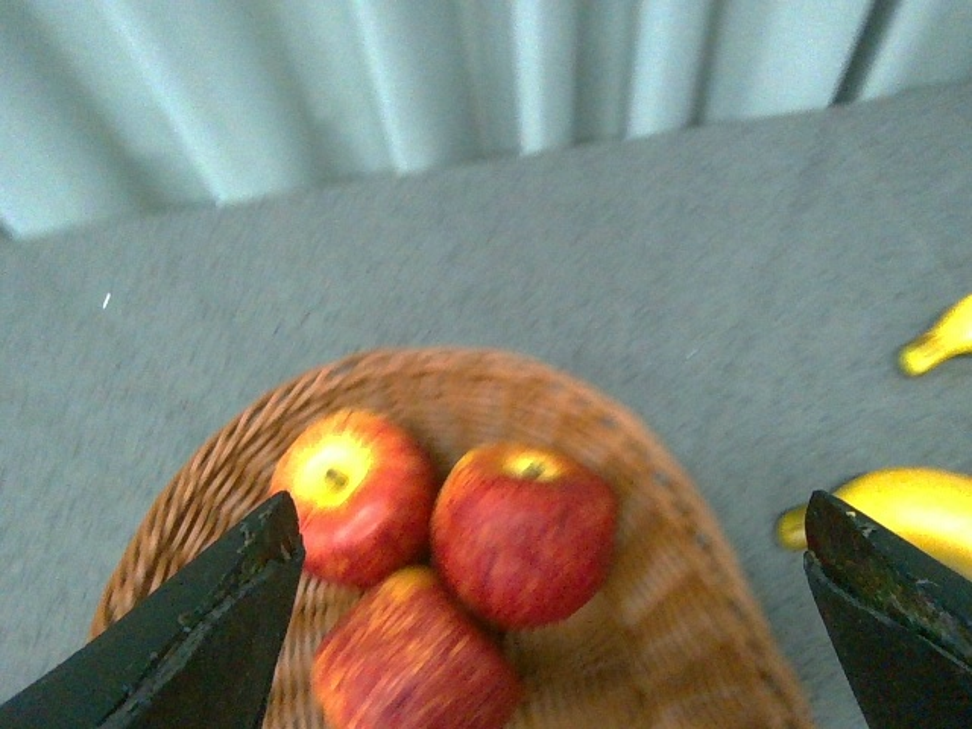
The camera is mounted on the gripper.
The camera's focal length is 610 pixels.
Q1. If someone who confuses left with right were asked to point at the object on the right here, which would they point at, the streaked apple near (406, 661) or the banana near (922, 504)?
A1. the streaked apple

Q2. Which way do you tap the banana, right or left in this view, to close the gap between it and the dark red apple near (524, 520)?
A2. left

